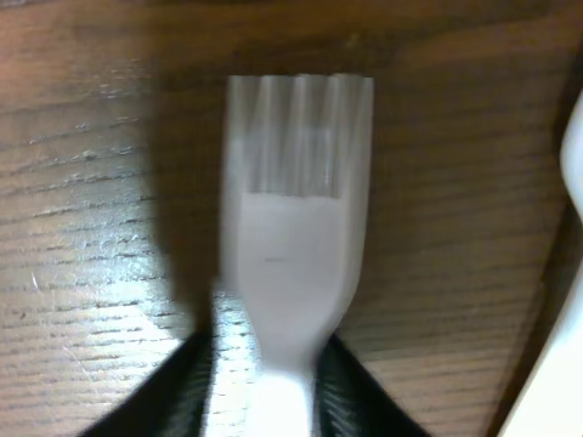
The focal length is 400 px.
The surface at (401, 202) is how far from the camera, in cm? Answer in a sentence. The camera is separated from the surface at (401, 202) by 8.3 cm.
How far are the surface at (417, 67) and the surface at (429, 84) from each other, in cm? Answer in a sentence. The surface at (429, 84) lies at a distance from the surface at (417, 67) of about 0.4 cm.
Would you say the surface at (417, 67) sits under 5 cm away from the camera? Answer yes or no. no
